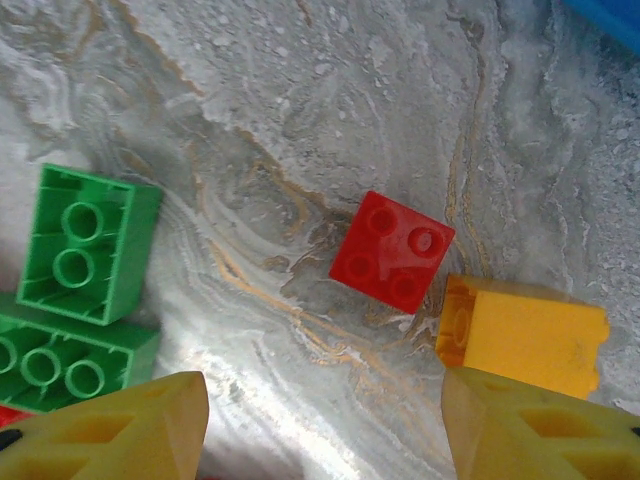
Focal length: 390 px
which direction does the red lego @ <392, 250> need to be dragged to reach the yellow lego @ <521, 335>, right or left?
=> right
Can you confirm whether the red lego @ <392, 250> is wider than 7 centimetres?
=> no
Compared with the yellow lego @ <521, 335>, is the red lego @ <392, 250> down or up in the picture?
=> up
